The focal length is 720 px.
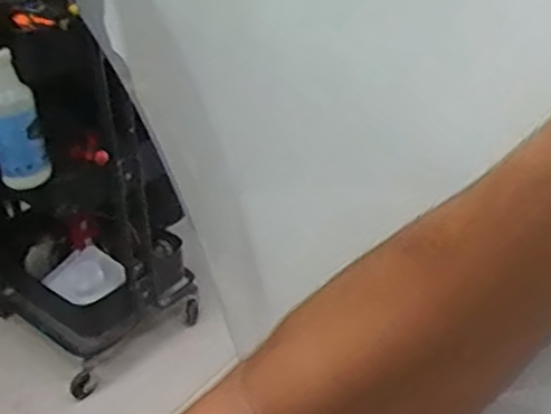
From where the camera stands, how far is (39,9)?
1.461 meters

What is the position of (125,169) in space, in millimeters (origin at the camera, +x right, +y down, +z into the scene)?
(-307, -77, 1460)

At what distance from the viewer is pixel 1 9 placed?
1422 millimetres

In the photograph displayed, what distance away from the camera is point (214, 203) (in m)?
1.604

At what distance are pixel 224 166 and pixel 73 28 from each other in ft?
1.455

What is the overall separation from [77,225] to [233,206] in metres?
0.377

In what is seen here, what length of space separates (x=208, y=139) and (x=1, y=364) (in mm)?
776

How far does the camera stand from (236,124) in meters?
1.437

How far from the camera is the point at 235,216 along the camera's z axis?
64.42 inches

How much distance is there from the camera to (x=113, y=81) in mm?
1311

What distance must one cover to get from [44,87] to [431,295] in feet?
3.884

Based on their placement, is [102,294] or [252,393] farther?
[102,294]

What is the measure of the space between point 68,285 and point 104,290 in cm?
9.4

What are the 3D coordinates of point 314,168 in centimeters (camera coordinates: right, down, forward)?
(8.7, -8.6, 161.3)

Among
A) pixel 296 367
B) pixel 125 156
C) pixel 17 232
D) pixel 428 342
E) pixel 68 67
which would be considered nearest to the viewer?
pixel 428 342

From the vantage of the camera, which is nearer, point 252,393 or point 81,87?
point 252,393

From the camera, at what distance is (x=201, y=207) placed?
1.617m

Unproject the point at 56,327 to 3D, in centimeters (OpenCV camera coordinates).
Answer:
(-54.5, 29.9, 176.8)

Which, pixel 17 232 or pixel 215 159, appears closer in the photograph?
pixel 215 159

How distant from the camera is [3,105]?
121.9 cm

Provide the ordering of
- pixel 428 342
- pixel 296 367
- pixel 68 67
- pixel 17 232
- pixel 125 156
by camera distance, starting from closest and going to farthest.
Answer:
pixel 428 342 → pixel 296 367 → pixel 68 67 → pixel 125 156 → pixel 17 232

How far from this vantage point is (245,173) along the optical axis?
158.3 centimetres

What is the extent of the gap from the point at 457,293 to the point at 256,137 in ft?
4.147
